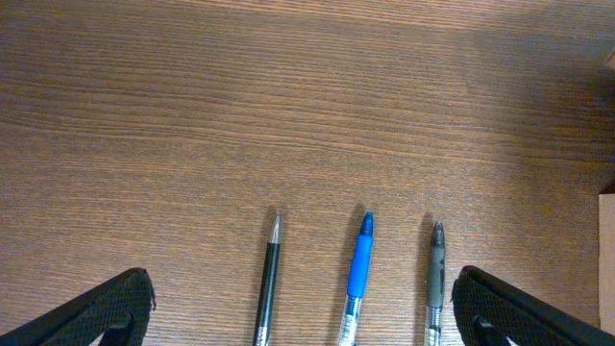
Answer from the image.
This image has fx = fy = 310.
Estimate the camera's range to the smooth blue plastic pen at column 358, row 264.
20.9 cm.
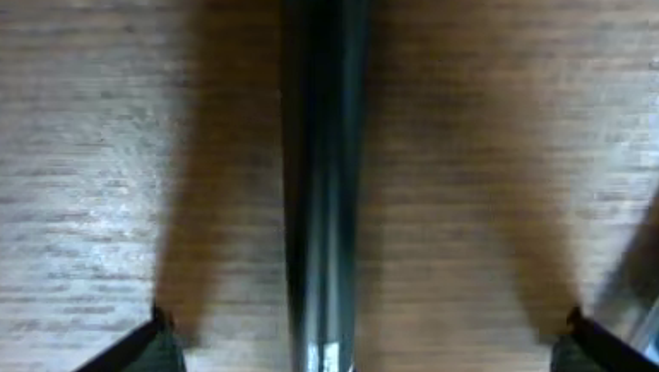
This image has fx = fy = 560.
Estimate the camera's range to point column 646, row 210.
7.7 cm.
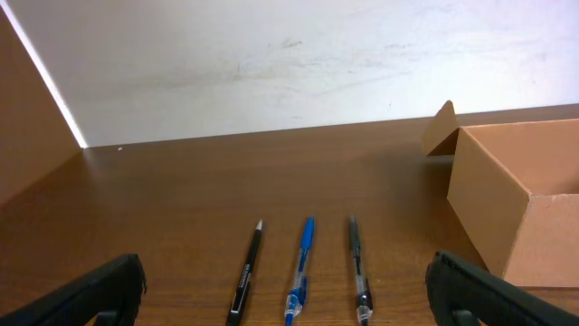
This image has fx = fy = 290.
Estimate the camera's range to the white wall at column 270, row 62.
56.9 cm.
